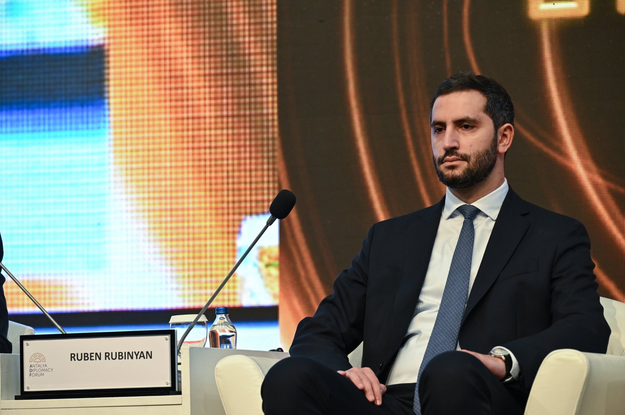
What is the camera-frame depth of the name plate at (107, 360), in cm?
586.1
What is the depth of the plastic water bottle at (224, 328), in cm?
638.8
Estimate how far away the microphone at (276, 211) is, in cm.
605.2
